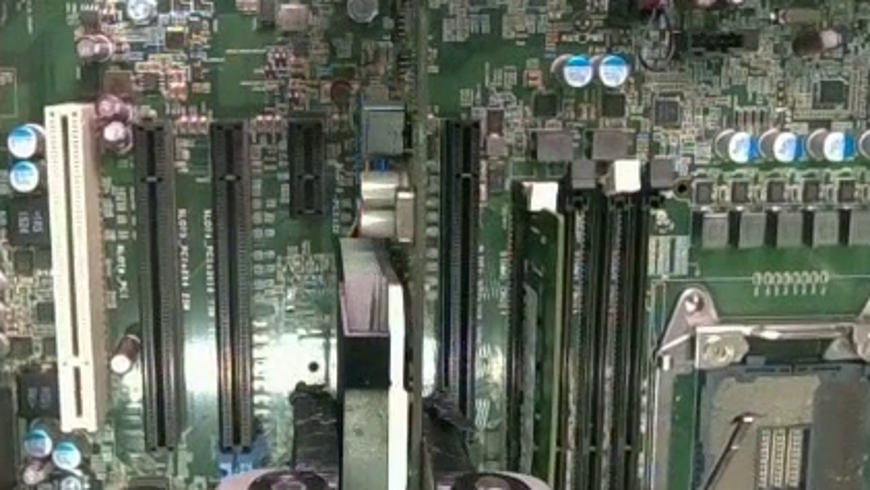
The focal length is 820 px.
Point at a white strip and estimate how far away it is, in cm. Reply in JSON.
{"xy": [71, 232], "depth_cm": 21.0}
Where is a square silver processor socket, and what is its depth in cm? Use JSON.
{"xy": [782, 420], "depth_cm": 23.2}
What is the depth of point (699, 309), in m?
0.23
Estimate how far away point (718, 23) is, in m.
0.22
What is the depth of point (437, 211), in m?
0.22
